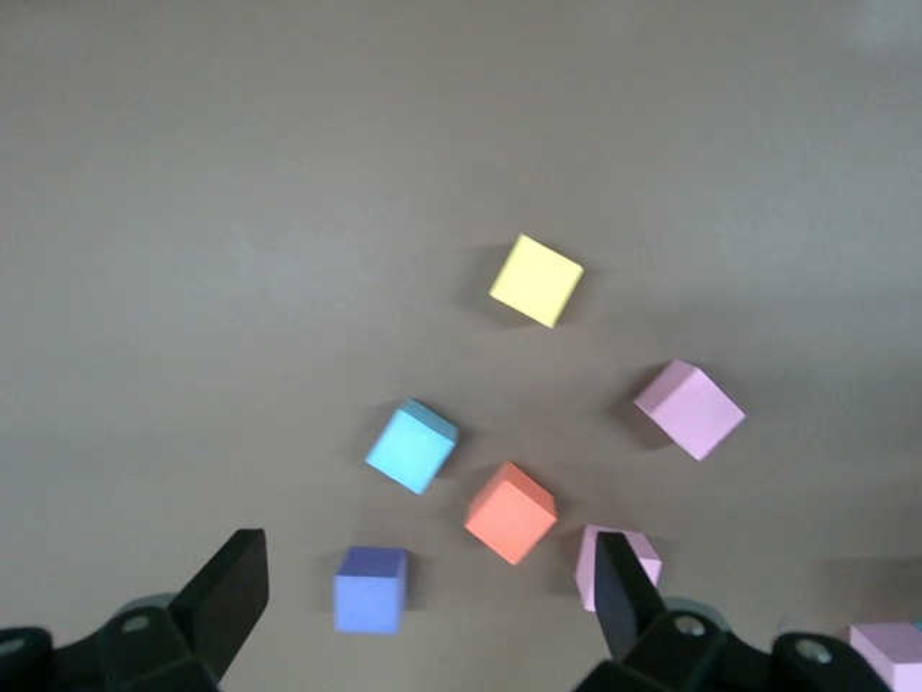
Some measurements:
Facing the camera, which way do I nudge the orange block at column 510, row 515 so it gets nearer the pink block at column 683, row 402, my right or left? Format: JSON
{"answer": "left"}
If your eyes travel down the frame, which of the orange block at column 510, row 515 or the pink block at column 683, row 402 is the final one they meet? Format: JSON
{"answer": "the orange block"}
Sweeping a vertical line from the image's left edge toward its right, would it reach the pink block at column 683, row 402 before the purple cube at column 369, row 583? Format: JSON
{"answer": "no"}
